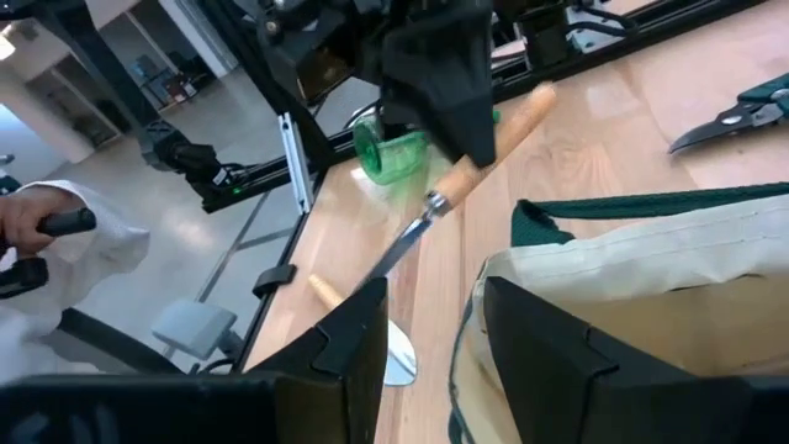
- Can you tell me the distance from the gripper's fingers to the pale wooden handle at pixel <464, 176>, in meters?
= 0.113
